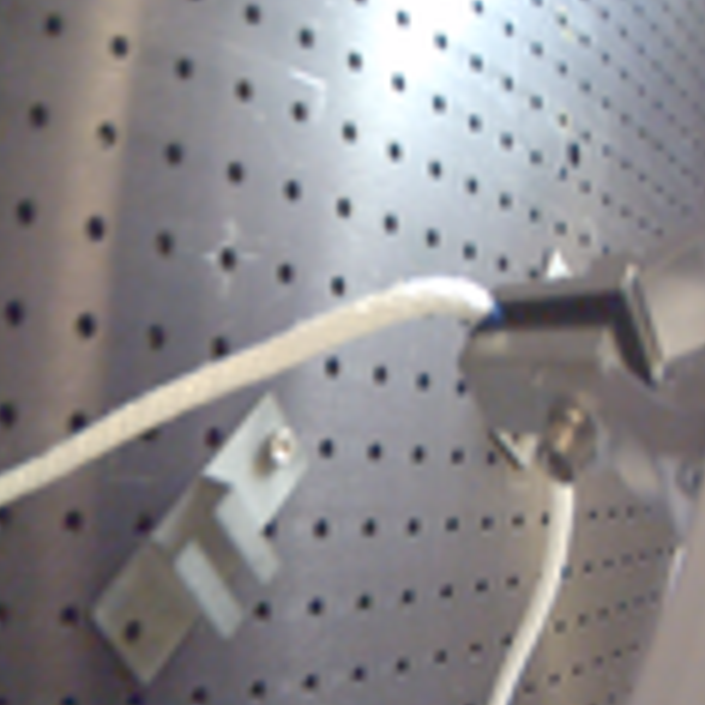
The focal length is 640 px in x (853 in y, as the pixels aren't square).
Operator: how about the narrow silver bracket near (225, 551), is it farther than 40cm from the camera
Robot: No
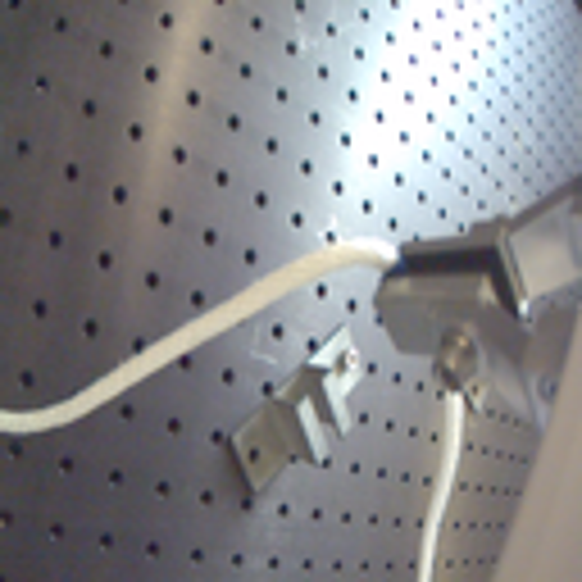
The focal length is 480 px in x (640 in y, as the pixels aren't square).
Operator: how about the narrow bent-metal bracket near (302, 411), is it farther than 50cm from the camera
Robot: No
